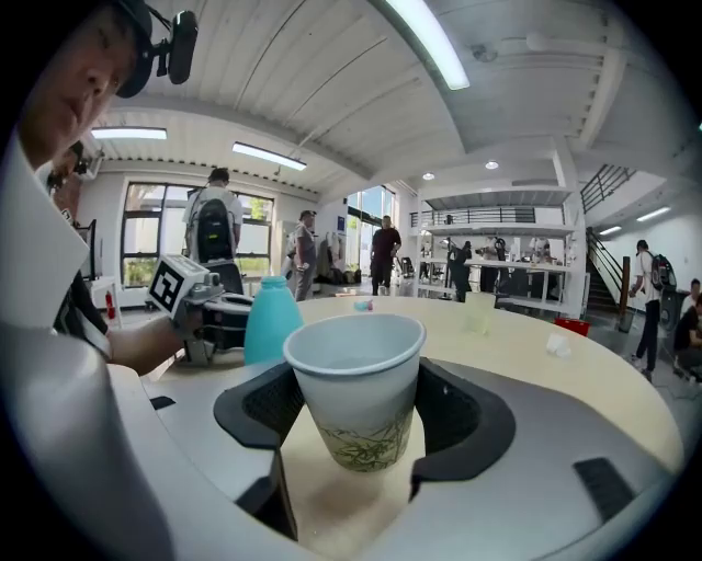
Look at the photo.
Relative to the camera, is the spot at pixel <264, 329> farther off than the spot at pixel <323, 161>? Reply YES or NO.
=> NO
Could you estimate how far the spot at pixel <420, 155> is from the camera? (in cm)
=> 237 cm
How much distance lies between the spot at pixel <323, 161> and the spot at pixel <250, 347>, point to point? (in cm)
=> 365 cm
Estimate how far from the lens the spot at pixel <340, 176> is. (in cm)
=> 347 cm
Please tell me the depth of the spot at pixel <343, 204> as seen from the camera. (in cm)
=> 526 cm
For the spot at pixel <493, 201> and the spot at pixel <250, 347>, whose distance to the camera is larger?
=> the spot at pixel <493, 201>
